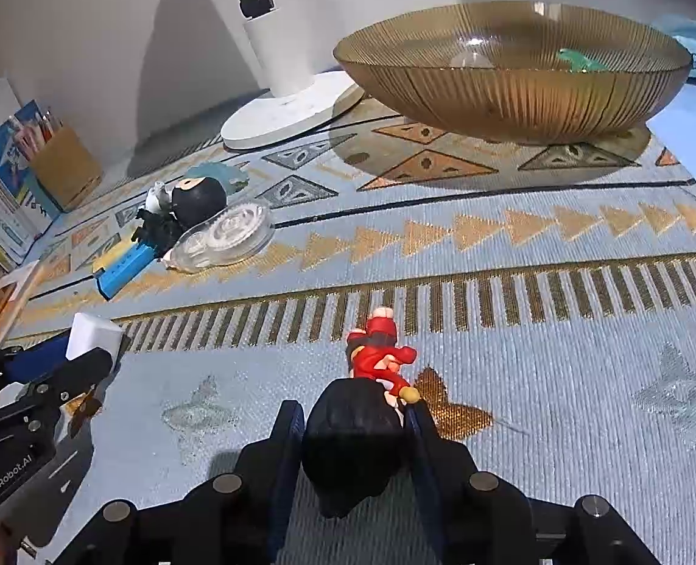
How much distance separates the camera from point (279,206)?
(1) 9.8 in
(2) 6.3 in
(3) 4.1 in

(1)

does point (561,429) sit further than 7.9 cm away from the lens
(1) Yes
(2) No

(1)

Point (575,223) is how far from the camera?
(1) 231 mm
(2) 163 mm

(2)

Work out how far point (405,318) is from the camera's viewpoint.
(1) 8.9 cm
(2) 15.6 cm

(2)

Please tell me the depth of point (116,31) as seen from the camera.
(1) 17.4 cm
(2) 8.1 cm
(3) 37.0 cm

(3)

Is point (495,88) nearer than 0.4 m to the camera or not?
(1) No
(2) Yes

(2)

